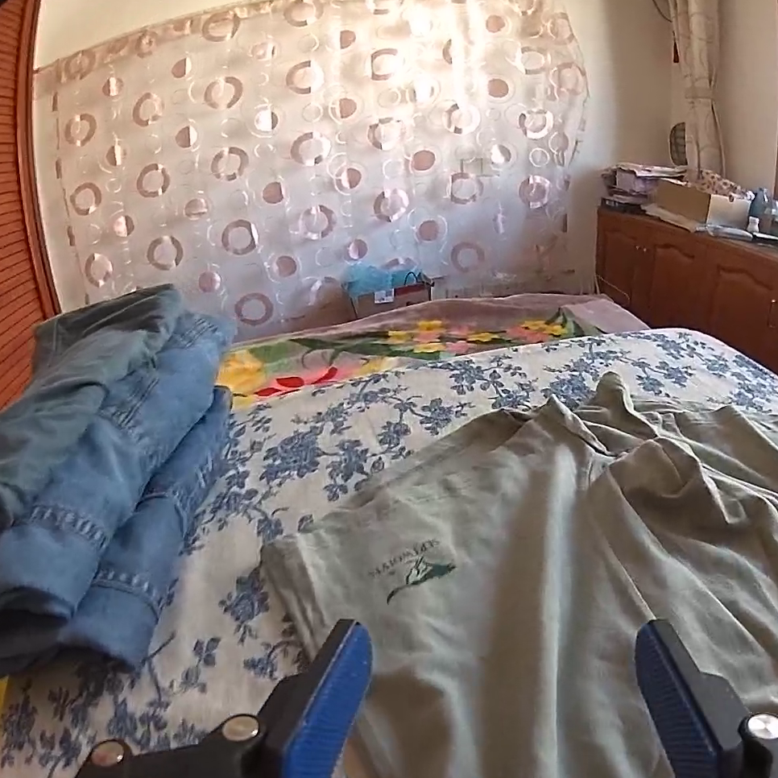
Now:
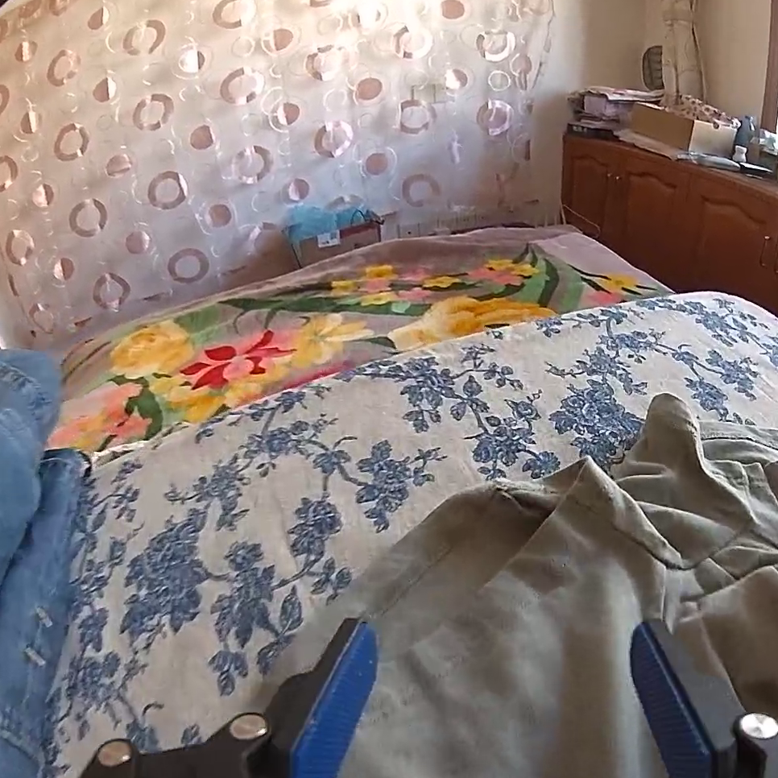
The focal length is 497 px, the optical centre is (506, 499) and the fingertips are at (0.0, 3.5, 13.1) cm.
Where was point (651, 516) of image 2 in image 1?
[588, 426]
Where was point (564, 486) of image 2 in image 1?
[540, 411]
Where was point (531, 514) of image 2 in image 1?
[519, 423]
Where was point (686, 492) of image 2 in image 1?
[614, 420]
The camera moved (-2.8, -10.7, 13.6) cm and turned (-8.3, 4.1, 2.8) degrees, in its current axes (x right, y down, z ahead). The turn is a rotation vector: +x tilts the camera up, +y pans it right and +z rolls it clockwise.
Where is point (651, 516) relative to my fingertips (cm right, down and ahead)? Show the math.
Match in image 1: (588, 426)
Lens distortion: small
With the camera's turn undone = (588, 426) rotated by (8.3, -4.1, -2.8) degrees = (548, 348)
Disparity in y = 348 - 516 = -168 px
Pixels from centre = 348 - 499 = -151 px
Depth = (focal length × move down - pixels from centre × move ahead) / disparity = (497 × (-10.7) - (-151) × 13.6) / (-168) = (-5317.9 - (-2053.6)) / (-168) = -3264.3 / (-168) = 19.4 cm
Right of the camera ≈ 5.9 cm
Down from the camera ≈ 0.7 cm
From the fingertips = (right, down, depth) - fingertips = (5.9, 0.7, 19.4) - (0.0, 3.5, 13.1) = (5.9, -2.8, 6.3) cm
Between the fingers? no
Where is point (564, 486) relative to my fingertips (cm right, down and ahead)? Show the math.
Match in image 1: (540, 411)
Lens distortion: small
With the camera's turn undone = (540, 411) rotated by (8.3, -4.1, -2.8) degrees = (499, 334)
Disparity in y = 334 - 486 = -152 px
Pixels from centre = 334 - 499 = -165 px
Depth = (focal length × move down - pixels from centre × move ahead) / disparity = (497 × (-10.7) - (-165) × 13.6) / (-152) = (-5317.9 - (-2244)) / (-152) = -3073.9 / (-152) = 20.2 cm
Right of the camera = (x - centre x) × depth / focal length = (564 - 506) × 20.2 / 497 = 2.4 cm
Down from the camera = (y - centre y) × depth / focal length = (486 - 499) × 20.2 / 497 = -0.5 cm
From the fingertips = (right, down, depth) - fingertips = (2.4, -0.5, 20.2) - (0.0, 3.5, 13.1) = (2.4, -4.0, 7.1) cm
Between the fingers? no
